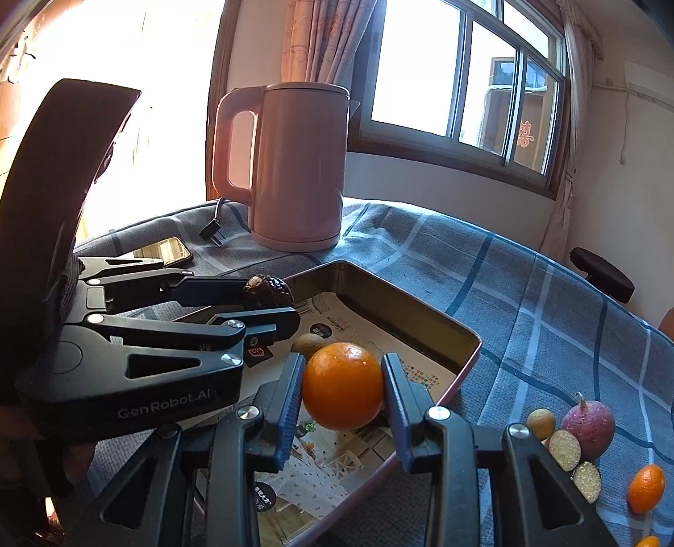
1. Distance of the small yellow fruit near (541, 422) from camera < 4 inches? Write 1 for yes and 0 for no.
0
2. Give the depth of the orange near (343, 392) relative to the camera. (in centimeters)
Looks like 9.8 centimeters.
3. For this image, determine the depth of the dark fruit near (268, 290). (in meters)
Somewhere near 0.154 meters.
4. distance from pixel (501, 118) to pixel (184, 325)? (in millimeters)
1934 millimeters or so.
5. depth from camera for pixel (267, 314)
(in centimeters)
The camera is 13.5 centimeters from pixel (267, 314).
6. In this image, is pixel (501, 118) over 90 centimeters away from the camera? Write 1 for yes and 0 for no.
1
